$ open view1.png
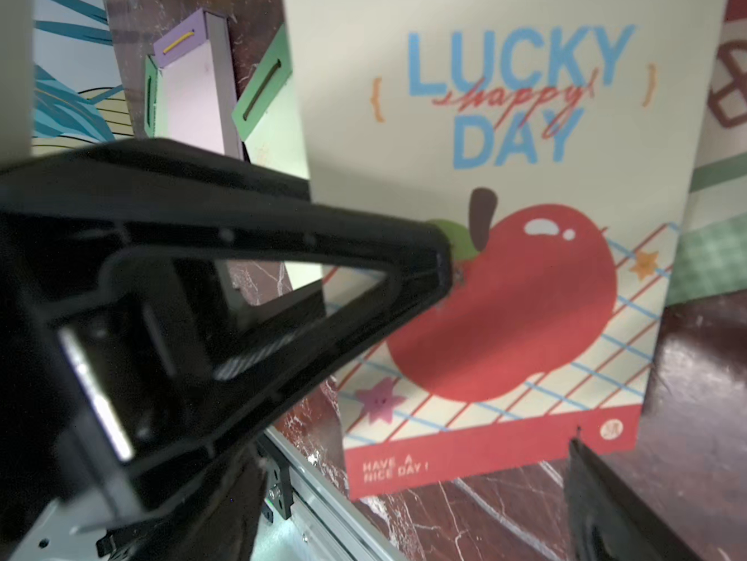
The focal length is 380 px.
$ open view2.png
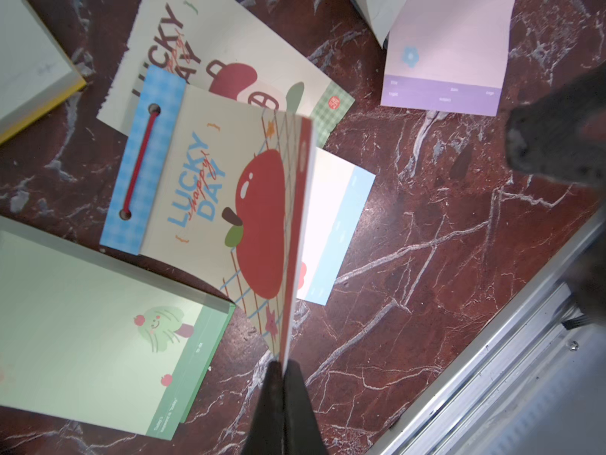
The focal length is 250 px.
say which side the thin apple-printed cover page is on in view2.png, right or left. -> Left.
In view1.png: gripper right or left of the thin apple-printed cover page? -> Left.
